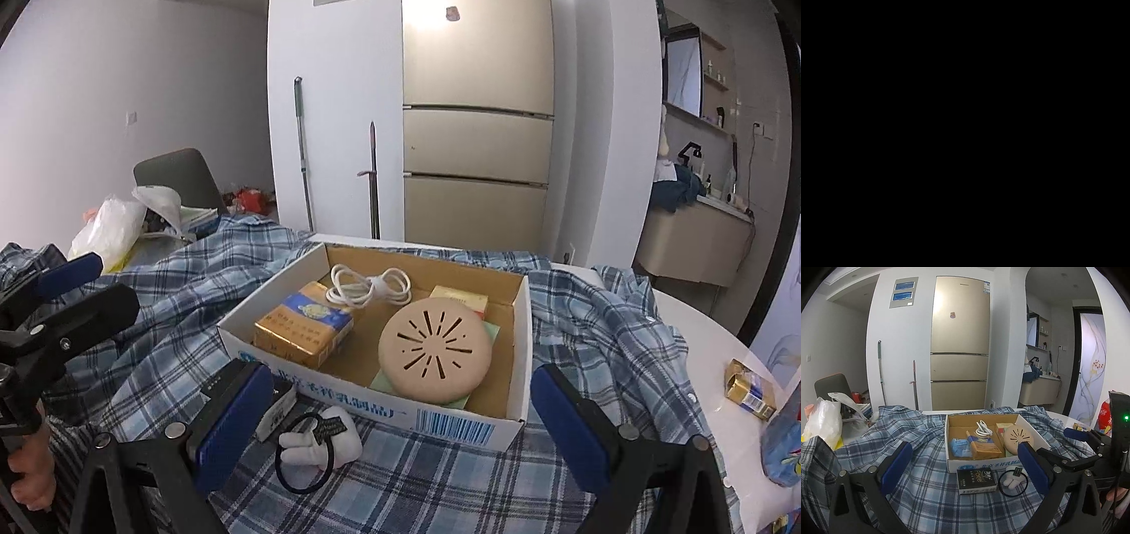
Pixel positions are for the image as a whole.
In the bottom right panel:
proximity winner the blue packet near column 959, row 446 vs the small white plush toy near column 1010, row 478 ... small white plush toy
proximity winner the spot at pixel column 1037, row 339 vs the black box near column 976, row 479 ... black box near column 976, row 479
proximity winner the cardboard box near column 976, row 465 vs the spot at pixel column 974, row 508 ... spot at pixel column 974, row 508
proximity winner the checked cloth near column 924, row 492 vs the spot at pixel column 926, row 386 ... checked cloth near column 924, row 492
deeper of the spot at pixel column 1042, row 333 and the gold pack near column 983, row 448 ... spot at pixel column 1042, row 333
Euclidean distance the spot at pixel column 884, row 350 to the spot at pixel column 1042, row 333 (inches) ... 95.8
